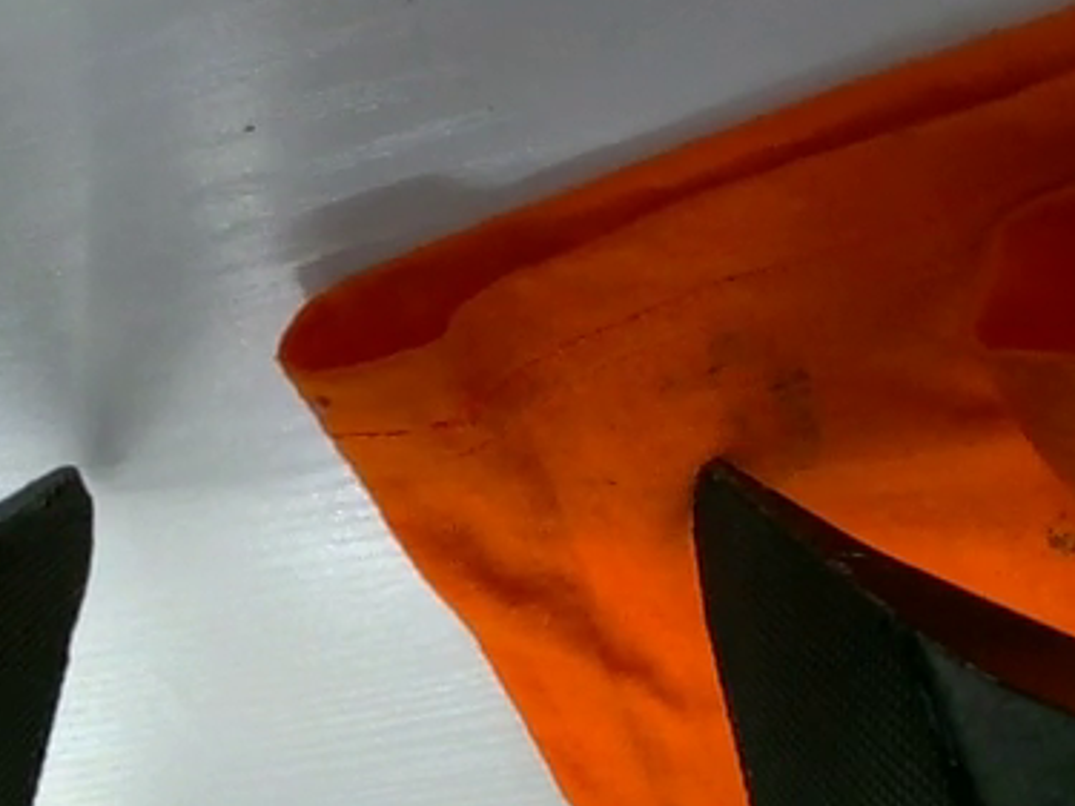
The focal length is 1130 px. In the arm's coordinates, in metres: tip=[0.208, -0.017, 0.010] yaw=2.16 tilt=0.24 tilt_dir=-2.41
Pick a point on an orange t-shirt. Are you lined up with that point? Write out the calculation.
Orange t-shirt: pixel (821, 437)
Spot straight below the gripper: (378, 478)
Error right in the picture ≈ 0.056 m
Error up in the picture ≈ 0.010 m
Picture right, in the arm's axes = (cos(yaw), sin(yaw)) = (cos(2.16), sin(2.16)) = (-0.556, 0.831)
Picture up, in the arm's axes = (-sin(yaw), cos(yaw)) = (-0.831, -0.556)
Move = error right · picture right + error up · picture up = 0.056 · (-0.556, 0.831) + 0.010 · (-0.831, -0.556) = (-0.039, 0.041) m
Goal = tip + move = (0.208, -0.017) + (-0.039, 0.041) = (0.169, 0.024) m
Length of the move = √((-0.039)² + 0.041²) = 0.057 m
Lined up (within 0.02 m)? 0.057 ≥ 0.02, so no
